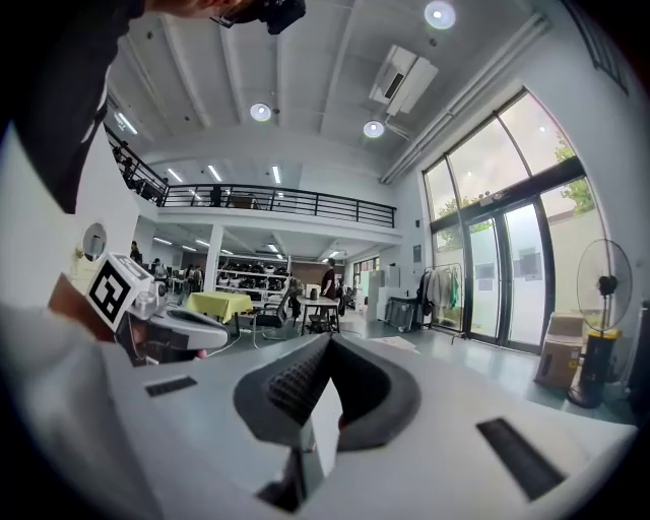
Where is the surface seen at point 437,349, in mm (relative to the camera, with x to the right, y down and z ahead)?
(1884, 1645, 2120)

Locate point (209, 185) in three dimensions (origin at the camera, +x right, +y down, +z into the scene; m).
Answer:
(-3.893, -2.307, 3.930)

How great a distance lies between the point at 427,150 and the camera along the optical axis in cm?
342.1

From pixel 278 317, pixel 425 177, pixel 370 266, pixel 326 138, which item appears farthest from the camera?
pixel 370 266

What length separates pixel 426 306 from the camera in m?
3.17

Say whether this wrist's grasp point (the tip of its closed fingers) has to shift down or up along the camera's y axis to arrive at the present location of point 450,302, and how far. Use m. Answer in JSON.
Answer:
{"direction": "down", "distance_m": 0.860}

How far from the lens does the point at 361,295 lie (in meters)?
6.72

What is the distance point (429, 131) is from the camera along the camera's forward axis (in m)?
2.85

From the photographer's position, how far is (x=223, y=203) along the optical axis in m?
4.36

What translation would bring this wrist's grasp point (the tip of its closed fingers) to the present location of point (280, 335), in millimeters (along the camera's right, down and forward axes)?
(-951, 1487, 2598)

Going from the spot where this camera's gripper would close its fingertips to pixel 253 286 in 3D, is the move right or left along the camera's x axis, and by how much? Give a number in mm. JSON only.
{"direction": "left", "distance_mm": 2079}

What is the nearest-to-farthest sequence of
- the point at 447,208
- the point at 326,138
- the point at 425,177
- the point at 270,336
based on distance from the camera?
the point at 270,336
the point at 447,208
the point at 425,177
the point at 326,138

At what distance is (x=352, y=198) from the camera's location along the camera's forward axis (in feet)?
15.40

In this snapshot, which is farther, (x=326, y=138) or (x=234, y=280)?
(x=326, y=138)

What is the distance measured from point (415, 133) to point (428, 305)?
15.910 ft

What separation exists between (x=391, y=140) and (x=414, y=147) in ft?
4.09

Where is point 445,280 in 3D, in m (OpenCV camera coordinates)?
(2.451, 0.516, 2.788)

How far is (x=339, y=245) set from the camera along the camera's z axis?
6.12 m

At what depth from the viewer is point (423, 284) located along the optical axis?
323.7cm

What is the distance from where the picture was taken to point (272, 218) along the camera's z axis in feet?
12.84

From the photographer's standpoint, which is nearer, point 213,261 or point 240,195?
point 213,261

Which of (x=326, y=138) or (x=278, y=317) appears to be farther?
(x=326, y=138)

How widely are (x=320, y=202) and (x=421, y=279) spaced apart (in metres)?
3.55

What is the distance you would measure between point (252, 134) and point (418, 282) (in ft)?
23.80

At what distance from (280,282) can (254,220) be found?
1848 millimetres

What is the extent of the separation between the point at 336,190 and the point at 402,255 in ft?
9.72

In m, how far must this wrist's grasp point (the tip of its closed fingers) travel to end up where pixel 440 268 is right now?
4.12
